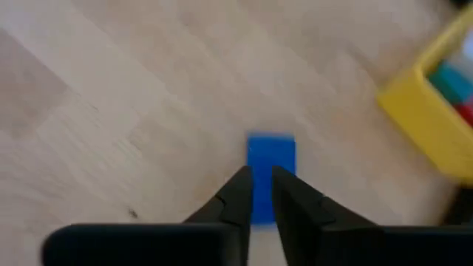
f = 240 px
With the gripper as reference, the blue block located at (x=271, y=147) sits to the right.
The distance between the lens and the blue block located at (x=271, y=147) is 173 mm.
